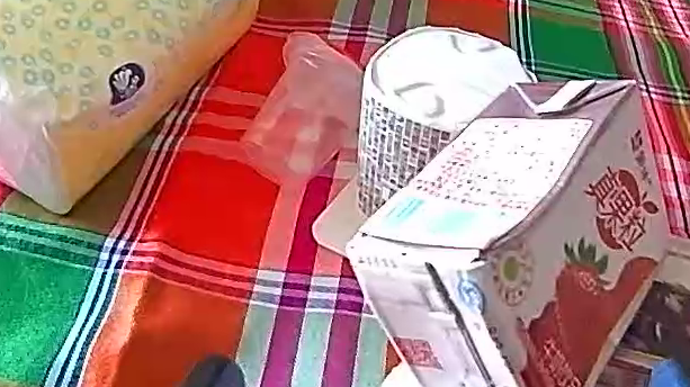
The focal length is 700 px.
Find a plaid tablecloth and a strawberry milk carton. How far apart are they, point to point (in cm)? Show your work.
Plaid tablecloth: at (2, 308), depth ≈ 17.6 cm
Strawberry milk carton: at (520, 240), depth ≈ 13.2 cm
Difference across the image ≈ 14.9 cm
Depth difference = 17.6 - 13.2 = 4.4 cm
Distance = √(difference across the image² + depth difference²) = √(14.9² + 4.4²) = 15.5 cm
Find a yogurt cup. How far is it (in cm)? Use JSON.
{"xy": [431, 95], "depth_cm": 18.4}
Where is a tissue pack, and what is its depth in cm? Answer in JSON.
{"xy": [83, 38], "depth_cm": 19.9}
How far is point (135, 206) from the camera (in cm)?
21.3
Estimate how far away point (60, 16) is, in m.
0.198
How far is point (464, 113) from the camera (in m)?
0.180
